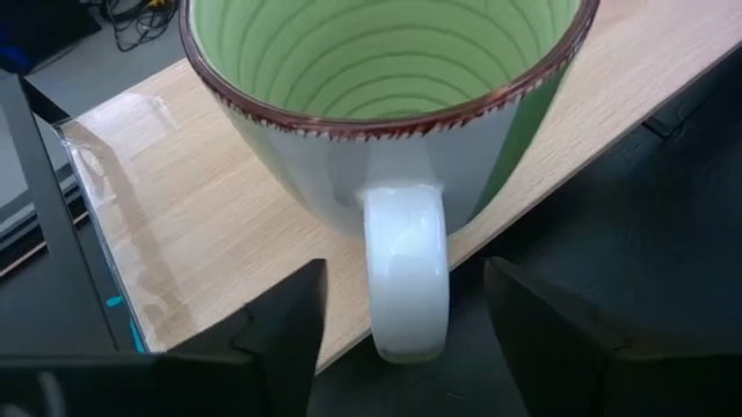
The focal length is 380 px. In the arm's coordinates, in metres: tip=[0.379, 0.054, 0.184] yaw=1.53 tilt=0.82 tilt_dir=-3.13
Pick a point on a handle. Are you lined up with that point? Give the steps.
Handle: pixel (402, 209)
Going straight down, the gripper lands at: (408, 277)
Offset right in the image ≈ -0.002 m
Offset up in the image ≈ 0.001 m
Image right, in the arm's axes = (cos(yaw), sin(yaw)) = (cos(1.53), sin(1.53)) = (0.041, 0.999)
Image up, in the arm's axes = (-sin(yaw), cos(yaw)) = (-0.999, 0.041)
Move = offset right × image right + offset up × image up = -0.002 × (0.041, 0.999) + 0.001 × (-0.999, 0.041) = (-0.001, -0.002) m
New position = tip + move = (0.379, 0.054) + (-0.001, -0.002) = (0.378, 0.052) m
Length of the move = √((-0.001)² + (-0.002)²) = 0.002 m
Lined up (within 0.02 m)? 0.002 < 0.02, so yes
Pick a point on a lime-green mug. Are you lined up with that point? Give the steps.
Lime-green mug: pixel (385, 94)
Going straight down, the gripper lands at: (408, 277)
Offset right in the image ≈ -0.006 m
Offset up in the image ≈ 0.064 m
Image right, in the arm's axes = (cos(yaw), sin(yaw)) = (cos(1.53), sin(1.53)) = (0.041, 0.999)
Image up, in the arm's axes = (-sin(yaw), cos(yaw)) = (-0.999, 0.041)
Move = offset right × image right + offset up × image up = -0.006 × (0.041, 0.999) + 0.064 × (-0.999, 0.041) = (-0.064, -0.003) m
New position = tip + move = (0.379, 0.054) + (-0.064, -0.003) = (0.315, 0.051) m
Length of the move = √((-0.064)² + (-0.003)²) = 0.064 m
Lined up (within 0.02 m)? 0.064 ≥ 0.02, so no
